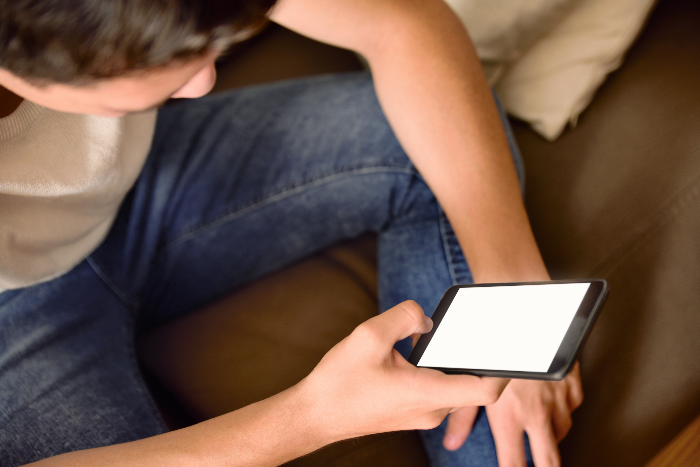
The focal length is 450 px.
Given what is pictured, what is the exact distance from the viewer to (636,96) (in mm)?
743

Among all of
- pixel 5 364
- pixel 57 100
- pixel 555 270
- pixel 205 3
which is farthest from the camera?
pixel 555 270

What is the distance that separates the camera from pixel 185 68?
37cm

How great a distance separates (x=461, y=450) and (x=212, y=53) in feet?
1.88

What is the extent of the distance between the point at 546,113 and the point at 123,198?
0.72 meters

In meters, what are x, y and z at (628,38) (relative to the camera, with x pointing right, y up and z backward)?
(0.46, 0.32, -0.74)

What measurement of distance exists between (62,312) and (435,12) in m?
0.68

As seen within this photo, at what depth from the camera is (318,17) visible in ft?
2.12

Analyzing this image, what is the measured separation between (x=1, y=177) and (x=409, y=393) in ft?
1.64

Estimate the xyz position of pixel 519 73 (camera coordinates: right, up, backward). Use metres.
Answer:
(0.32, 0.30, -0.85)

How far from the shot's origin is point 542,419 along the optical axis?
583 mm

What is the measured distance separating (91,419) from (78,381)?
5 cm

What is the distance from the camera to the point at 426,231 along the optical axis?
70cm

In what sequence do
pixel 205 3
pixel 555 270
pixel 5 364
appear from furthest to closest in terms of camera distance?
pixel 555 270 > pixel 5 364 > pixel 205 3

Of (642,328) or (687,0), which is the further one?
(687,0)

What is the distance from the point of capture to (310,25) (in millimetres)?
661

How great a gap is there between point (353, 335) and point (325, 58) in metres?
0.80

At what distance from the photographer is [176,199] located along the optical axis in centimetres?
73

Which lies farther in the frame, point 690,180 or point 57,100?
point 690,180

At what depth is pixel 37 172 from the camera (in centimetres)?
54

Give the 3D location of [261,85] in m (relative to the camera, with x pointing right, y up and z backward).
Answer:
(-0.17, 0.28, -0.87)

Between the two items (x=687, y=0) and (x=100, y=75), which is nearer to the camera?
(x=100, y=75)

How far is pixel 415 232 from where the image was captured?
2.34 feet
